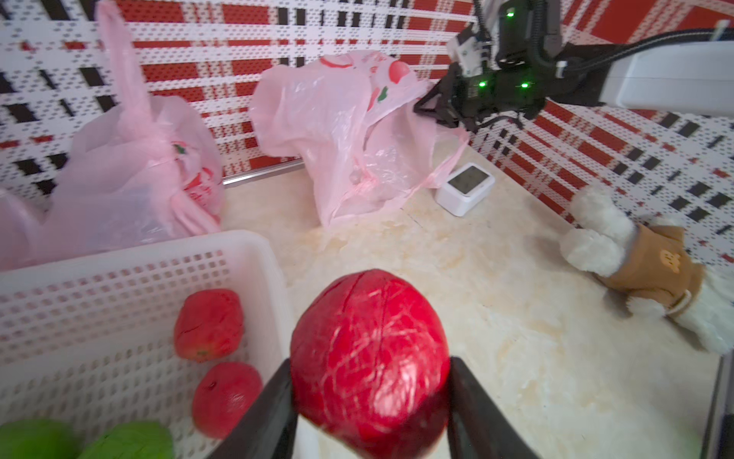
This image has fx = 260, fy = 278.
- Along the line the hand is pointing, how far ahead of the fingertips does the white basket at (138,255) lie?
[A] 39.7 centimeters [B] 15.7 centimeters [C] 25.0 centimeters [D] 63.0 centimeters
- [B]
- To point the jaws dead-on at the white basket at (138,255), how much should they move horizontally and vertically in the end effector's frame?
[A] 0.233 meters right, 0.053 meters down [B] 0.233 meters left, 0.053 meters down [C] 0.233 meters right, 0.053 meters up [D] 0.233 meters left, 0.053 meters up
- [B]
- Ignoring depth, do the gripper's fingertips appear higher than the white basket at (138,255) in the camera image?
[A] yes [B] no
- [B]
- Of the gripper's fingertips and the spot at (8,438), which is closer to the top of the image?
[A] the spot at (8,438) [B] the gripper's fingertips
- [B]
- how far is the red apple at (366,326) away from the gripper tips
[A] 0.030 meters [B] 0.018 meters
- [A]
